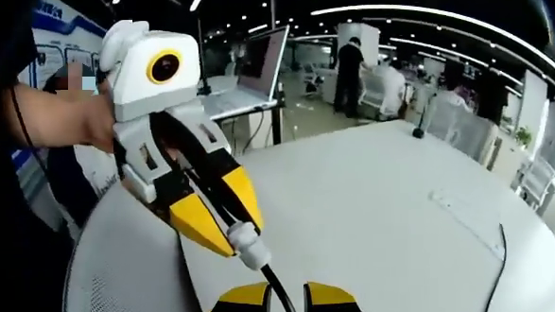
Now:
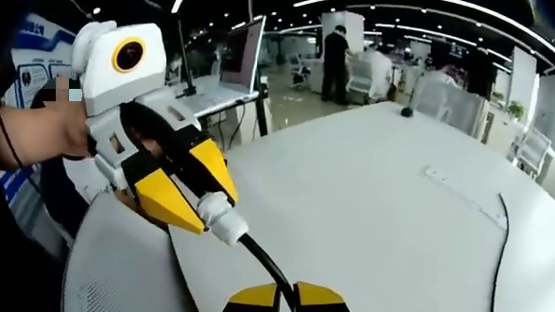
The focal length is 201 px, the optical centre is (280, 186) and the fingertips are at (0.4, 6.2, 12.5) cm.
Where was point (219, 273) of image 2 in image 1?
[223, 275]
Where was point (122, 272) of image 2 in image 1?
[129, 268]
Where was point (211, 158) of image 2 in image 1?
[242, 187]
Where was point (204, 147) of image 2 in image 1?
[236, 176]
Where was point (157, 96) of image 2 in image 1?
[188, 110]
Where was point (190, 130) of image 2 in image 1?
[222, 154]
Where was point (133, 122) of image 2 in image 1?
[163, 134]
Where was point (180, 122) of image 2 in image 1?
[212, 144]
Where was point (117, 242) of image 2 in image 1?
[127, 237]
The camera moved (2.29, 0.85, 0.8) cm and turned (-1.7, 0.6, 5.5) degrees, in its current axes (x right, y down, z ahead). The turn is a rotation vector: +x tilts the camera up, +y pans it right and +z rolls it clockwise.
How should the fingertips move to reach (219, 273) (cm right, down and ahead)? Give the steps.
Same point in image 1: (223, 275)
Lens distortion: too large to triangulate
Depth ≈ 28.1 cm
Right of the camera ≈ -9.4 cm
Down from the camera ≈ 13.5 cm
Offset = (right, down, depth) - fingertips = (-9.4, 13.5, 28.1) - (0.4, 6.2, 12.5) = (-9.8, 7.3, 15.6) cm
Between the fingers? no
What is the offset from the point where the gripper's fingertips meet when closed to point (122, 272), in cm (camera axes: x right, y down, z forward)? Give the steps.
Same point in image 1: (129, 268)
Lens distortion: too large to triangulate
Depth ≈ 19.7 cm
Right of the camera ≈ -22.1 cm
Down from the camera ≈ 12.0 cm
Offset = (right, down, depth) - fingertips = (-22.1, 12.0, 19.7) - (0.4, 6.2, 12.5) = (-22.5, 5.8, 7.2) cm
Between the fingers? no
